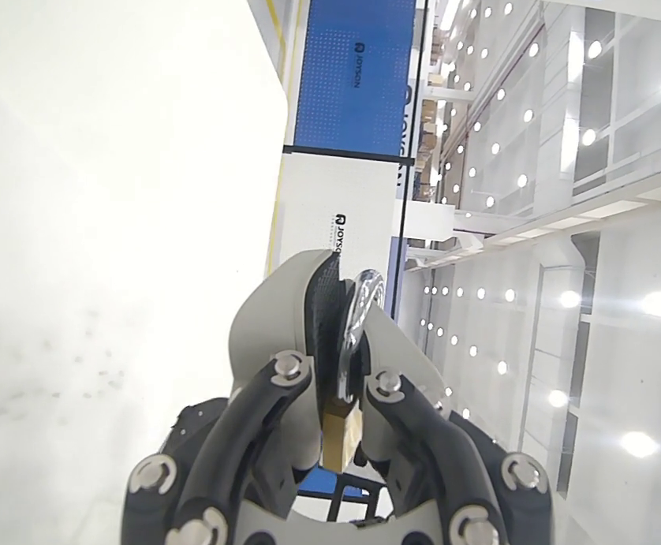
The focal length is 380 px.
Prompt: Compute the depth of point (548, 364) in camera coordinates. Measure in m. Just the number.
Response: 4.72

Prompt: 14 m — is point (420, 266) closer than that to the camera?
Response: yep

Prompt: Is the distance from the camera to point (483, 2) smaller than the distance from the camera to point (618, 339)?
Response: nope

